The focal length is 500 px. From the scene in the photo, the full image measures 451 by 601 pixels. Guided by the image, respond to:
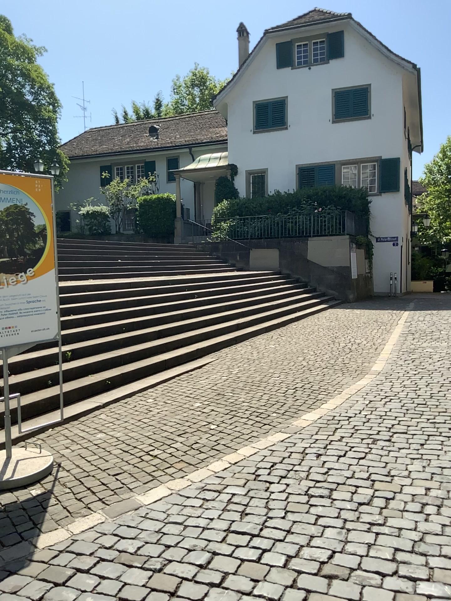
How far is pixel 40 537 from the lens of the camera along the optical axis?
2963mm

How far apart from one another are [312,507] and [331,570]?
2.15 feet

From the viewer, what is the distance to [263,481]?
11.8 feet

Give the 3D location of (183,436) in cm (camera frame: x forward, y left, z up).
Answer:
(443, 38, -122)

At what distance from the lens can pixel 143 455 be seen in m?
4.09

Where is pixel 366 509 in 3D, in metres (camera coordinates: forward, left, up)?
(3.10, -0.87, -1.31)

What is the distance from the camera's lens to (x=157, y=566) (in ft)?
8.57

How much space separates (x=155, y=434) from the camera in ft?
14.6

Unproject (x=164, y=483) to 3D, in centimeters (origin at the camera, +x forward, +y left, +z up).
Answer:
(366, 45, -135)

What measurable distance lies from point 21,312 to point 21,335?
0.60 ft

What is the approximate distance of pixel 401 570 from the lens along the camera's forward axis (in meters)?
2.49

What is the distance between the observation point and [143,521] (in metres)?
3.11

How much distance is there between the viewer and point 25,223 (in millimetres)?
3865

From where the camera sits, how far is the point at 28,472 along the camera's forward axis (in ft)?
12.1
